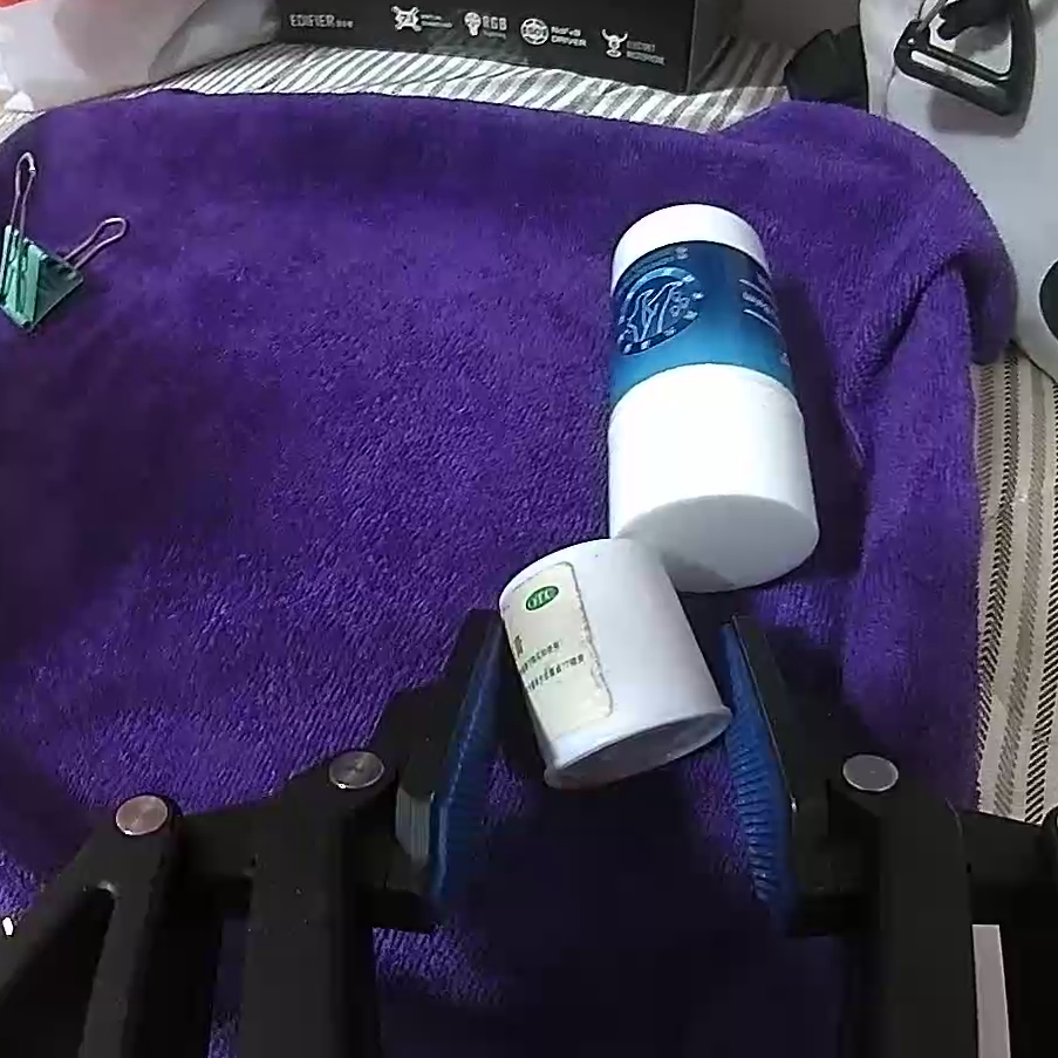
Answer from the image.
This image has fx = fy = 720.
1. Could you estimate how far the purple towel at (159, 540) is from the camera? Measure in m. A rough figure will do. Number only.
0.14
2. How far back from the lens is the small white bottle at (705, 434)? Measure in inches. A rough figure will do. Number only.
4
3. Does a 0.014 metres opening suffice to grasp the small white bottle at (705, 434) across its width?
no
